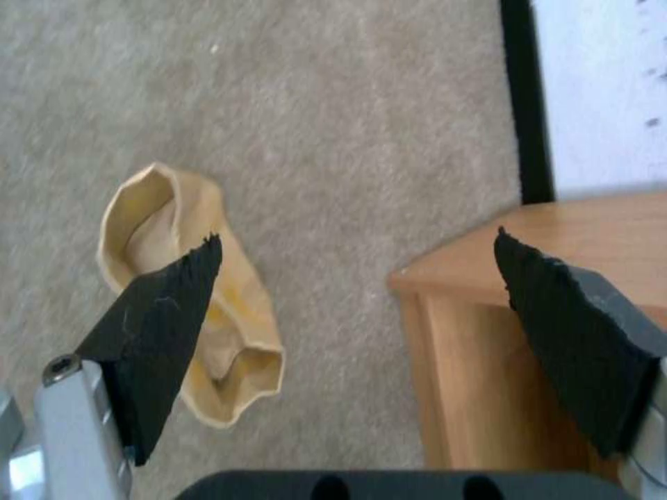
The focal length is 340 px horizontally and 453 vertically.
(1) Estimate the real-world distance between pixel x=196, y=171 and pixel x=629, y=367. Give it in metres. Just the number.
Solution: 0.340
(2) What is the distance between pixel x=531, y=207 and pixel x=150, y=204, measured point to point? Give it in metres. Just the number.
Solution: 0.543
(3) How far into the scene is pixel x=248, y=87, counting from the camera? Give it in metres. Just the number.
Solution: 0.360
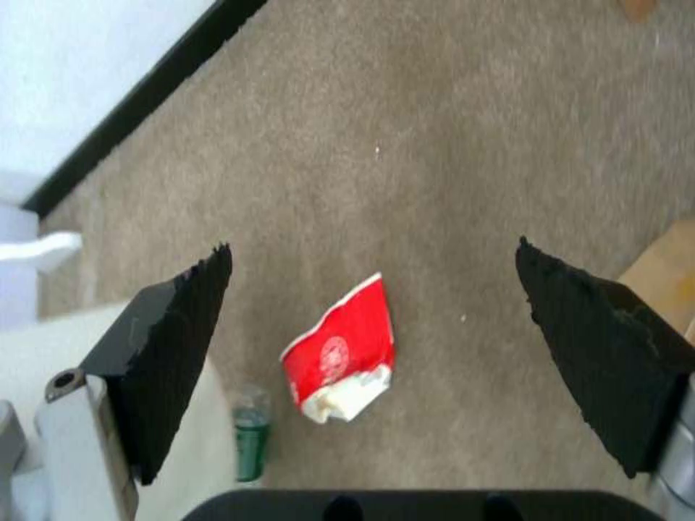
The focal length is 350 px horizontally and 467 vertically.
(4) Estimate the real-world distance between pixel x=253, y=324 and pixel x=308, y=399. Give it in metres. Just the number.
Solution: 0.118
(5) What is the distance between pixel x=240, y=42 and pixel x=331, y=402, measured point to point? Give it in metres. Just the number.
Solution: 0.458
(6) How far into the scene is pixel x=331, y=402, counting from the camera? Give it in metres. Just the number.
Solution: 0.463
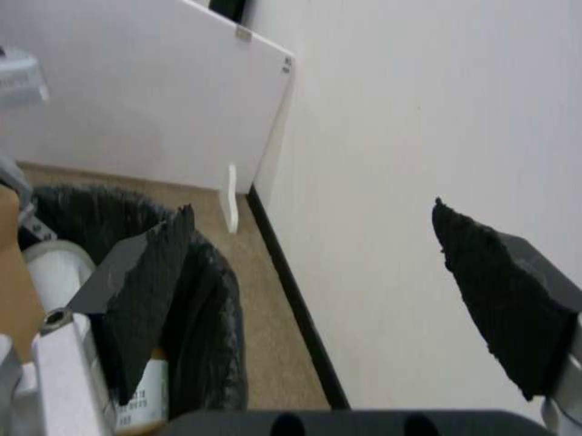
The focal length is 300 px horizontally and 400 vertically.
(7) Estimate the real-world distance between pixel x=515, y=37 and pixel x=308, y=286. Give it in metres. Just the number.
Solution: 0.621
(8) What is the distance between pixel x=531, y=235 and pixel x=476, y=365, measured point to point? Give it in metres. Just the number.
Solution: 0.194
(9) How far into the scene is pixel x=370, y=172, counting from the camera? Give it in metres. Just the number.
Solution: 0.691
